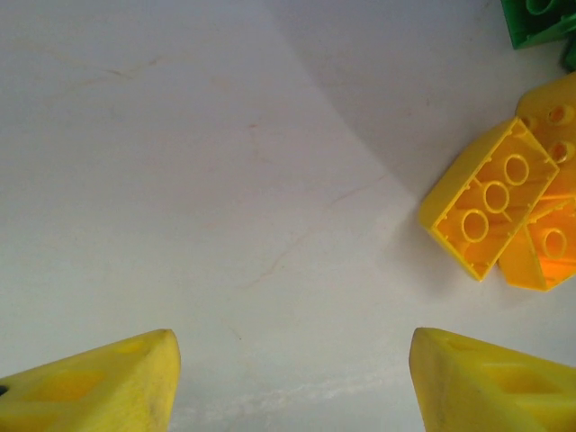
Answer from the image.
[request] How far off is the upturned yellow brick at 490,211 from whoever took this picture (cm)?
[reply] about 14.0 cm
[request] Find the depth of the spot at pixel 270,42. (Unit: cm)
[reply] about 13.9 cm
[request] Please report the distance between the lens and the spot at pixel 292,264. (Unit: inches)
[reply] about 5.5 in
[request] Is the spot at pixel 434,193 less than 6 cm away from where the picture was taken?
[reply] no
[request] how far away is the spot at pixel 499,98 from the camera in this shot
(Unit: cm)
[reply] about 17.0 cm
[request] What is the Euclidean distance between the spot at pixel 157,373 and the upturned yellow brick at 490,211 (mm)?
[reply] about 131 mm
